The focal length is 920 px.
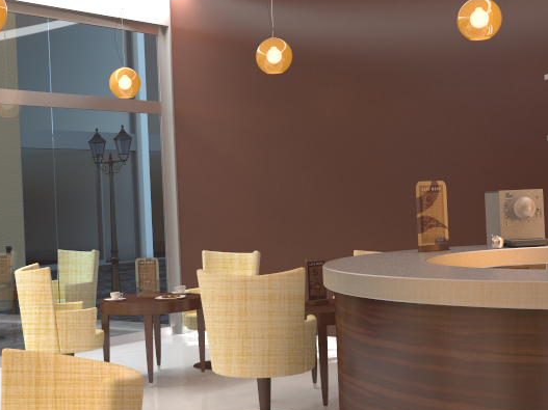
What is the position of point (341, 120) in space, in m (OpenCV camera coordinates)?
(0.65, -0.81, 8.93)

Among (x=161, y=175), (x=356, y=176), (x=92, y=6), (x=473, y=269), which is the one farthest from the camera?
(x=161, y=175)

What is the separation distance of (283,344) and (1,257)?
3.94m

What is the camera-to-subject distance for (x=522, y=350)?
3418 millimetres

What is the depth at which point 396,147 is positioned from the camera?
8.47 metres

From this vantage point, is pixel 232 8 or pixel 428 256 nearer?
pixel 428 256

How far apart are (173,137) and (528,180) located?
439cm

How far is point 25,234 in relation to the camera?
884cm

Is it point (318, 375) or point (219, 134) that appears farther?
point (219, 134)

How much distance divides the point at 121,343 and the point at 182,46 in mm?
3358

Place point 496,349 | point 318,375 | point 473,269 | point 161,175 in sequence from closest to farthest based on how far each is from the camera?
point 496,349 < point 473,269 < point 318,375 < point 161,175

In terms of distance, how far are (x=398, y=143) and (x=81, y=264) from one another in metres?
3.44

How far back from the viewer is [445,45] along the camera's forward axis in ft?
26.3

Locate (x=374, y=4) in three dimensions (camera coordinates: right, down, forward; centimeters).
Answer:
(93, -186, 860)

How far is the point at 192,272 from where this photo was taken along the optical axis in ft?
33.8

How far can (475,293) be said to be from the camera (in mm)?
3468

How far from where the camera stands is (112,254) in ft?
31.9

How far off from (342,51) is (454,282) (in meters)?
5.65

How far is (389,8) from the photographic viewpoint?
8483mm

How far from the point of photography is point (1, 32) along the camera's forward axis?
28.5 feet

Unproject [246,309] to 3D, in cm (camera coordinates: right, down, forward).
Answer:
(-17, 64, 566)

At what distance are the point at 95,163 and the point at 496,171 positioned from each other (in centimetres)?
416

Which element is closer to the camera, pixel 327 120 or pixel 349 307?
pixel 349 307
